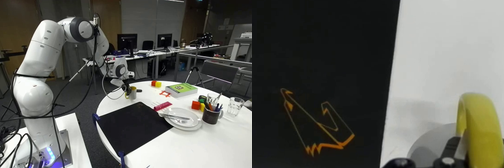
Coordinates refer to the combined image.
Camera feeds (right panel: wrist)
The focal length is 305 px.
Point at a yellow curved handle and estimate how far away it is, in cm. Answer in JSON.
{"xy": [480, 113], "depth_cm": 15.1}
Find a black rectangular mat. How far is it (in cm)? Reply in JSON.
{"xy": [261, 40], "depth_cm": 20.9}
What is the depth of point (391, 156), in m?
0.261
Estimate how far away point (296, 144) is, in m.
0.254
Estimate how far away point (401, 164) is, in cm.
12.6
